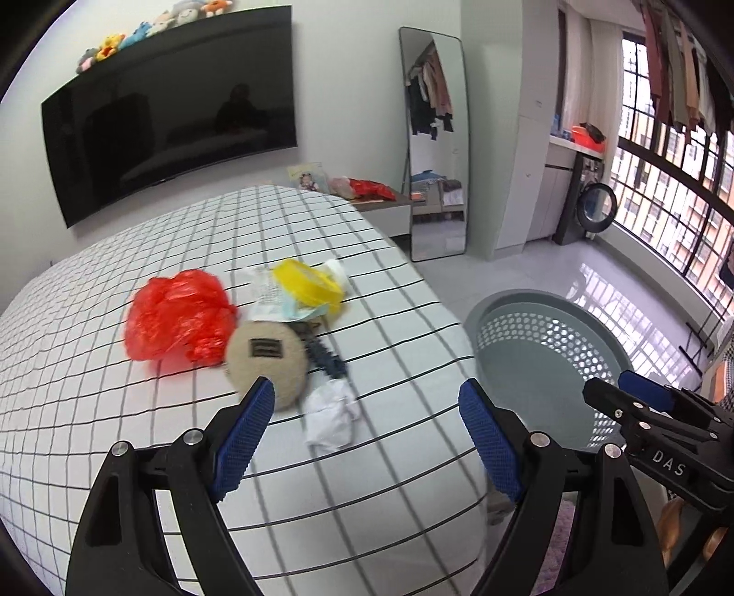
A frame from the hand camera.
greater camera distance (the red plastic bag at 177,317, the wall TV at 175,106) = The wall TV.
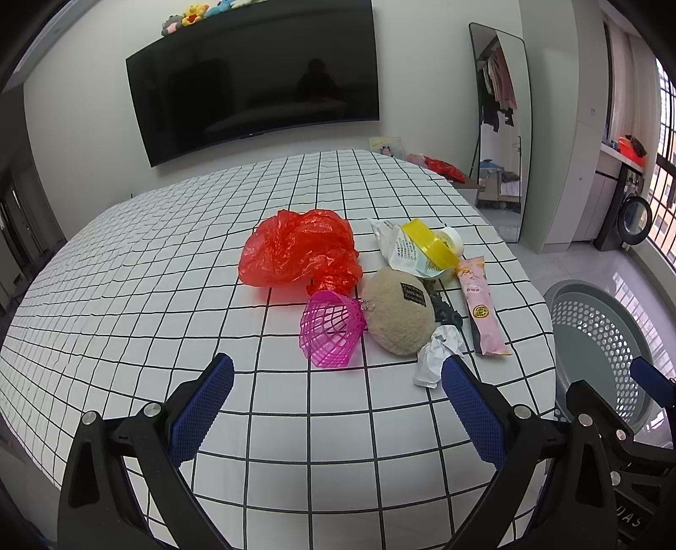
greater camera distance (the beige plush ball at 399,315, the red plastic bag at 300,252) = The red plastic bag.
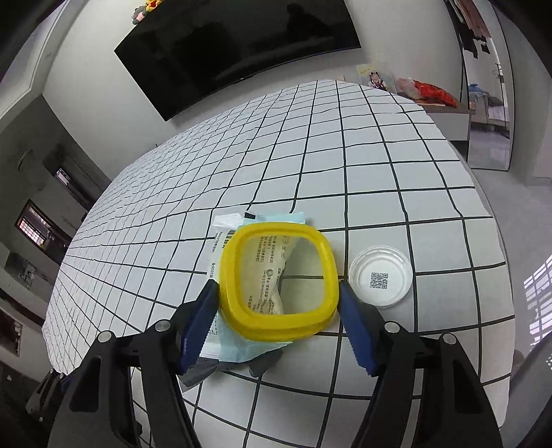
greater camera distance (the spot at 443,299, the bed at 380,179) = The bed at 380,179.
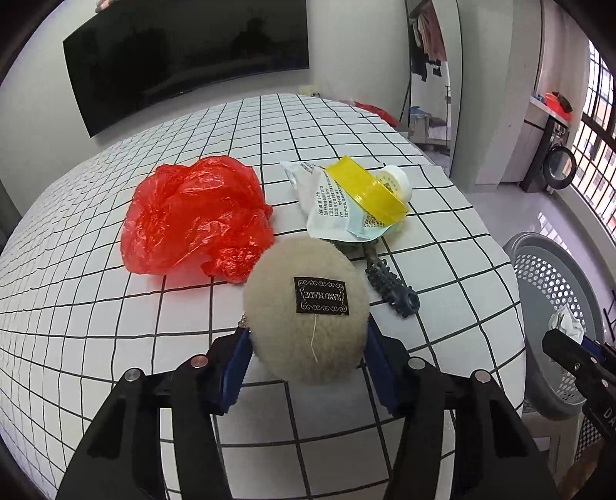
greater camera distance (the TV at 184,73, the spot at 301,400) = The TV at 184,73.
